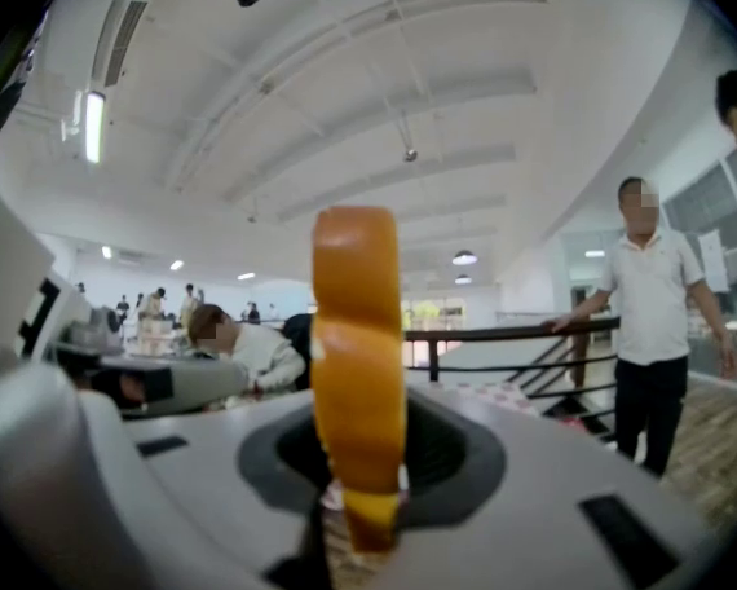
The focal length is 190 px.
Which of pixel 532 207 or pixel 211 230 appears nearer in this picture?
pixel 532 207

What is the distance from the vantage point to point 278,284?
6.049 m

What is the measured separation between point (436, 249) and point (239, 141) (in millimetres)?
5646

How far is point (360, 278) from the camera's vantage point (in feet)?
0.210

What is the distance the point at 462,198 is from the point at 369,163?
2211 mm

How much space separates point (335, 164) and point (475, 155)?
7.911 feet

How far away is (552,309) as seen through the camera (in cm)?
244.0

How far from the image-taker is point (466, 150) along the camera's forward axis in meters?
2.547

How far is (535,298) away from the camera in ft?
9.964

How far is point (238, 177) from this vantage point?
2861 millimetres

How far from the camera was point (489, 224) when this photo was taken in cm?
440.2

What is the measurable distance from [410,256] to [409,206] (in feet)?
7.959

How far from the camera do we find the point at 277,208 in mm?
4087

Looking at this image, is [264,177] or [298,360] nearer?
[298,360]

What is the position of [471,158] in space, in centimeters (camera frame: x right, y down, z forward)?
(174.2, -232.0, 266.6)

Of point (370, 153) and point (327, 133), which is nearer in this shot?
point (327, 133)

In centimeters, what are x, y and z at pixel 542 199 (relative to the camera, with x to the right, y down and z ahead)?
(242.7, -132.4, 200.0)
